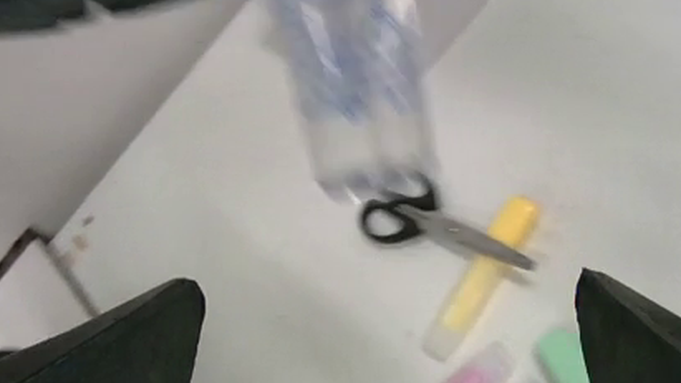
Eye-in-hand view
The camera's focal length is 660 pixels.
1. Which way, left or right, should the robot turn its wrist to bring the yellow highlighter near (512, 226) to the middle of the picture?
Right
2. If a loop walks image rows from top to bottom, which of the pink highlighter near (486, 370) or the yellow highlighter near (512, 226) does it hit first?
The yellow highlighter
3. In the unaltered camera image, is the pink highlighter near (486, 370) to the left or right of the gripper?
Right
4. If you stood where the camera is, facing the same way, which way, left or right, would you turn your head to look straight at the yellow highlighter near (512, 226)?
Right
